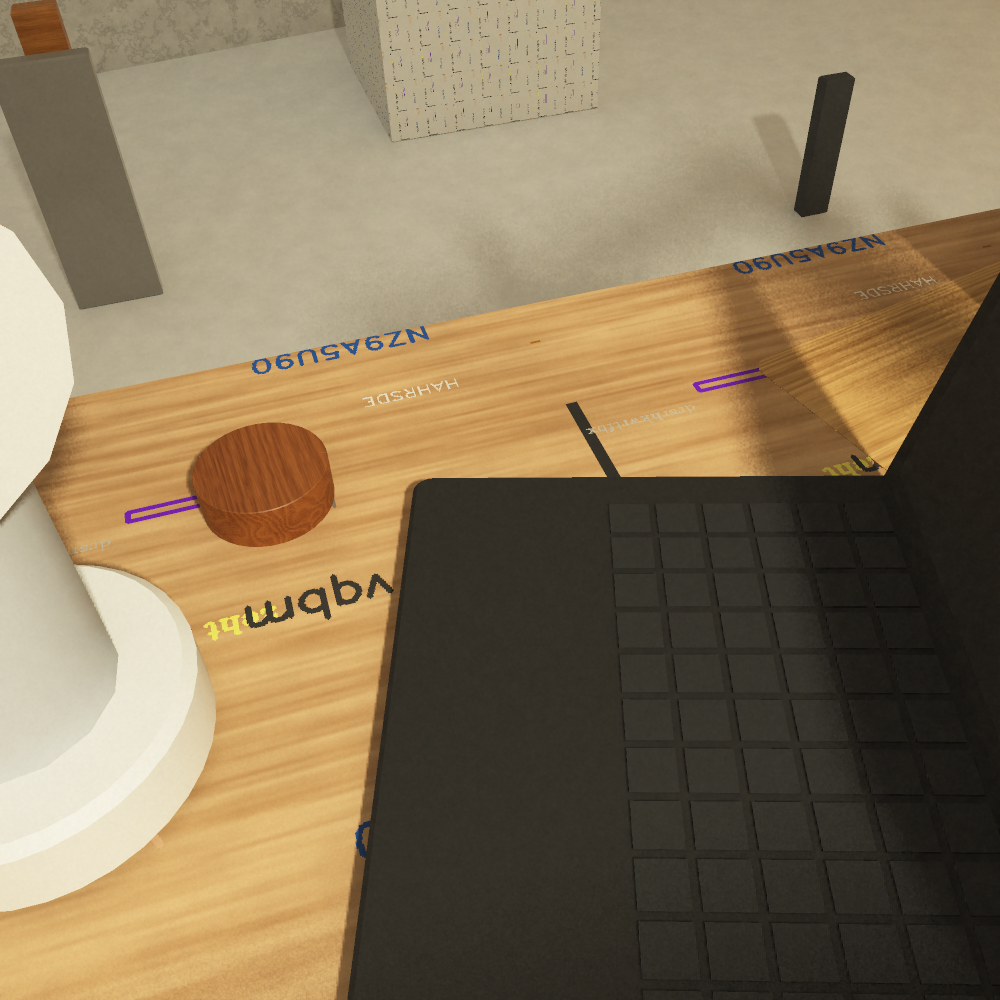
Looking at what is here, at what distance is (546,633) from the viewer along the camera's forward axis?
366 mm

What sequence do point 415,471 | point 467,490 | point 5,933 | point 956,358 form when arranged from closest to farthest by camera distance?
point 5,933, point 956,358, point 467,490, point 415,471

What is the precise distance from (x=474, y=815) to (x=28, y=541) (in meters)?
0.155

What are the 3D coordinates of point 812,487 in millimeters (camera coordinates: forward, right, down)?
(415, 129, -5)

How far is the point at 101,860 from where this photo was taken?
1.015 ft

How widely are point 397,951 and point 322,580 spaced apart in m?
0.158

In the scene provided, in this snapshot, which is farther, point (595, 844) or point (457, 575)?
point (457, 575)

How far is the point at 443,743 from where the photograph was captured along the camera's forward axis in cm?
33.5

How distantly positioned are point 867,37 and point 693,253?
4.274ft

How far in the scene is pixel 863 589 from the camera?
1.232 feet

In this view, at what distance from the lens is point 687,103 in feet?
8.450

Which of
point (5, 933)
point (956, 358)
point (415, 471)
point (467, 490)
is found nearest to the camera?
point (5, 933)

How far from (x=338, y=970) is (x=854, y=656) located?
200 mm

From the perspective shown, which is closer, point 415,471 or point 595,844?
point 595,844

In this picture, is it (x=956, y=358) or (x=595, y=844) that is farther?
(x=956, y=358)

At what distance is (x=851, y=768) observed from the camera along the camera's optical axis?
12.67 inches

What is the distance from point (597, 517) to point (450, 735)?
115 millimetres

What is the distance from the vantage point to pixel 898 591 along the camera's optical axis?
14.69 inches

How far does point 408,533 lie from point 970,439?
0.213m

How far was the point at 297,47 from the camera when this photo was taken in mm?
2945

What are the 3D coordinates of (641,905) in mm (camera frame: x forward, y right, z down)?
(293, 41, 118)

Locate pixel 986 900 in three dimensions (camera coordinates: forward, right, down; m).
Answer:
(0.290, 0.141, 0.116)

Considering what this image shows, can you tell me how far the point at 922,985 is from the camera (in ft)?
0.903
